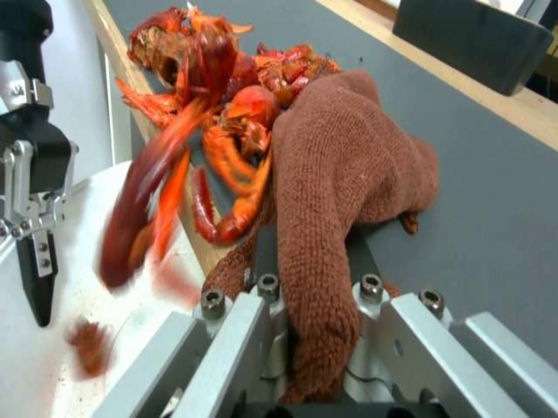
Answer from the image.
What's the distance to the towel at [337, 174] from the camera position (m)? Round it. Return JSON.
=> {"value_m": 0.11}
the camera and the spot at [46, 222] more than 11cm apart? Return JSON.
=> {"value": true}
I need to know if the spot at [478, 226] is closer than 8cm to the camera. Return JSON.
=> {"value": false}
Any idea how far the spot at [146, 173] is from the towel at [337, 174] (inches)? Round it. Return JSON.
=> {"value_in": 3}
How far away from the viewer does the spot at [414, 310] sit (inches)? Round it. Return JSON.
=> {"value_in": 3}
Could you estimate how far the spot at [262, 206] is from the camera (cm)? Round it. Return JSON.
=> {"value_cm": 14}
